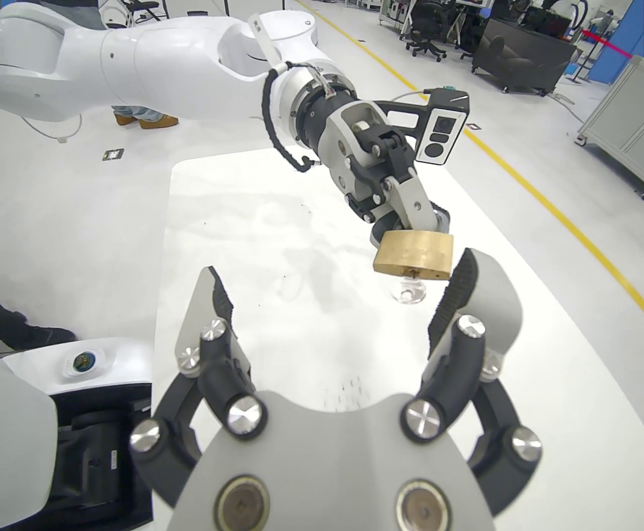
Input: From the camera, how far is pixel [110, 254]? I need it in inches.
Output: 47.9in.
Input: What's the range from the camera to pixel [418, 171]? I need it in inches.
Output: 21.9in.
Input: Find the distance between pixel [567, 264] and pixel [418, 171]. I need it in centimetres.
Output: 155.9cm.
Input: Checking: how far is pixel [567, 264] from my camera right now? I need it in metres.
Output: 1.428m.
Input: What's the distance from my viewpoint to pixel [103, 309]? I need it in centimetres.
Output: 104.1cm.
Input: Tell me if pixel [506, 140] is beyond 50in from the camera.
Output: Yes.
